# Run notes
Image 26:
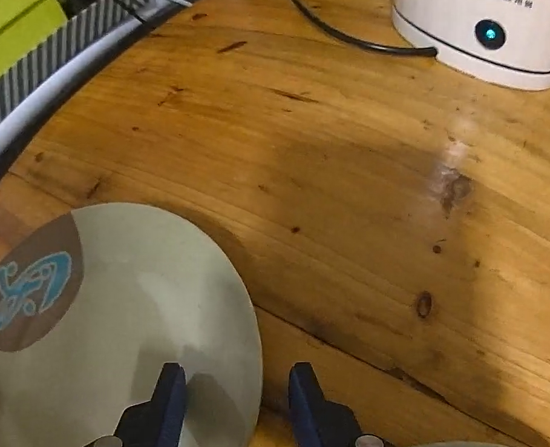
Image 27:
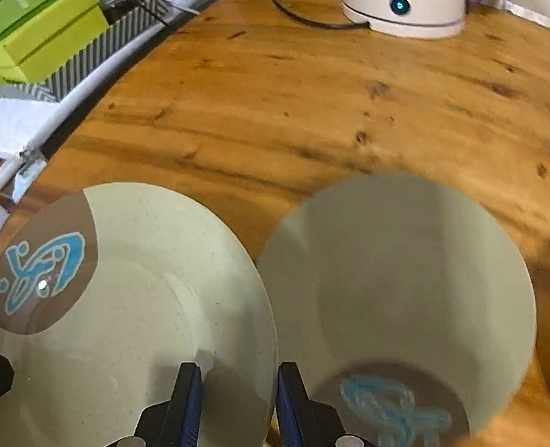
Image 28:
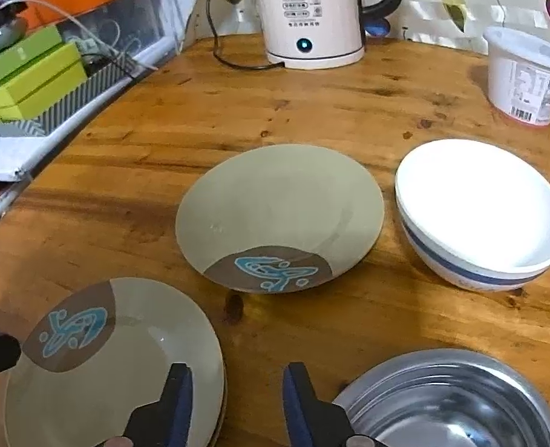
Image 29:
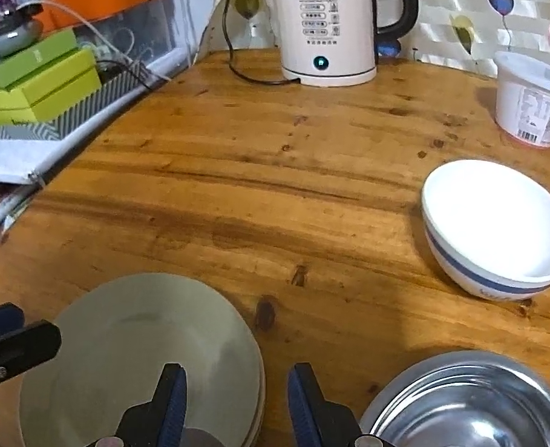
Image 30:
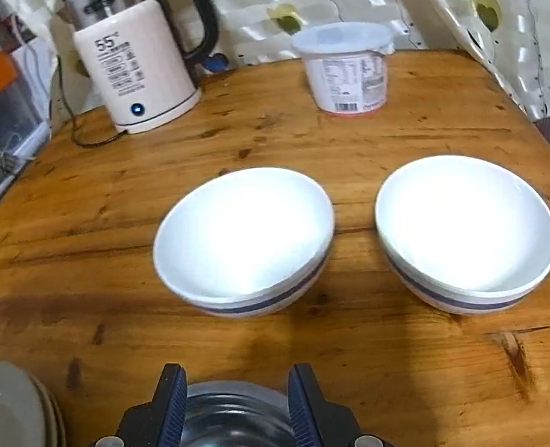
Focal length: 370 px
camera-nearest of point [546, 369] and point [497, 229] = point [546, 369]
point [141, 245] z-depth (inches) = 12.8
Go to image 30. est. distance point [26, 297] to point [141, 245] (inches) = 5.5
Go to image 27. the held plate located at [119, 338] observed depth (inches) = 5.2
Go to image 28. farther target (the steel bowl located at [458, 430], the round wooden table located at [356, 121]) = round wooden table
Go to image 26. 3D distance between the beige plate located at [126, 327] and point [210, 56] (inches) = 7.9
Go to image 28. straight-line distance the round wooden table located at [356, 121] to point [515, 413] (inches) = 12.1
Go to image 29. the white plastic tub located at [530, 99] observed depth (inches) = 13.2
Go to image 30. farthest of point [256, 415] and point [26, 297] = point [26, 297]
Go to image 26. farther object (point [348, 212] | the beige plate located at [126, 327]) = point [348, 212]
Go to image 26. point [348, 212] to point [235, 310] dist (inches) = 2.8
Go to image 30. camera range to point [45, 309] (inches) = 11.6
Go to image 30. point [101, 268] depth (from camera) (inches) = 12.5
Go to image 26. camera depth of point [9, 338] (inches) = 5.3
